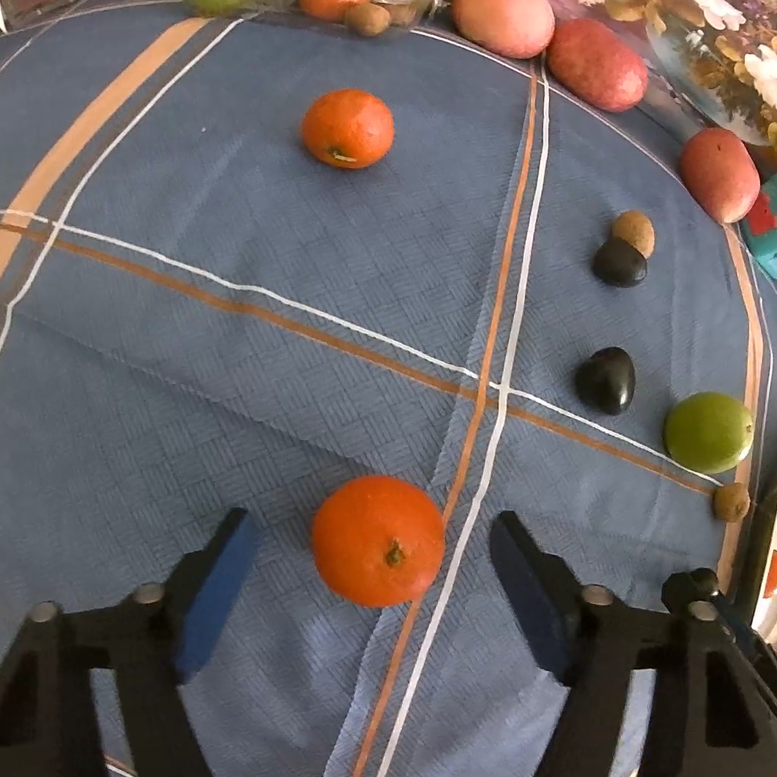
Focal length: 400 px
How about the orange, does it exceed 6 centimeters across? Reply YES or NO.
NO

How far do you reckon the orange seen at [377, 539] is from the table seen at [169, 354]?
I get 9.1 centimeters.

From this vantage point, how far off is the orange?
Roughly 10.0 centimeters from the viewpoint.

